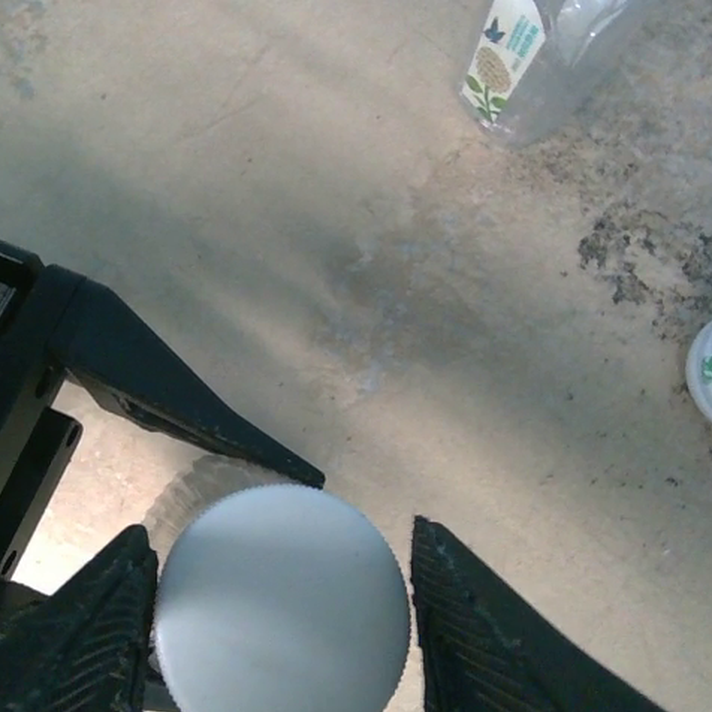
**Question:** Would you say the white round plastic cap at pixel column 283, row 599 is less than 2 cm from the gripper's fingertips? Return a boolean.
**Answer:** true

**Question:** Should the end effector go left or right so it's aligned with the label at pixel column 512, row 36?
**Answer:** right

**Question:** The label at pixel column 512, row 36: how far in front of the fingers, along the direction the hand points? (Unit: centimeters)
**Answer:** roughly 22.4 cm

